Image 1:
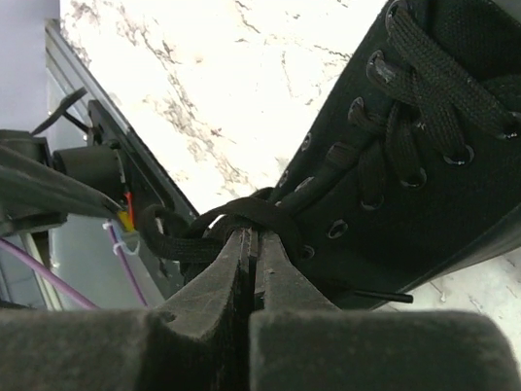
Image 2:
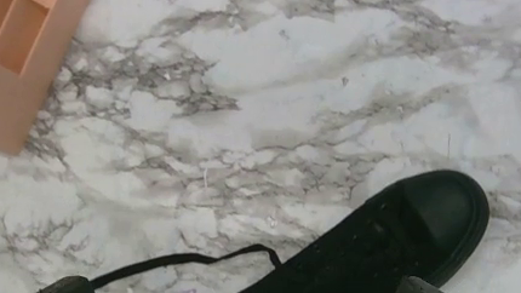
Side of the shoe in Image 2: right.
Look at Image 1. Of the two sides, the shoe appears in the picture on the right.
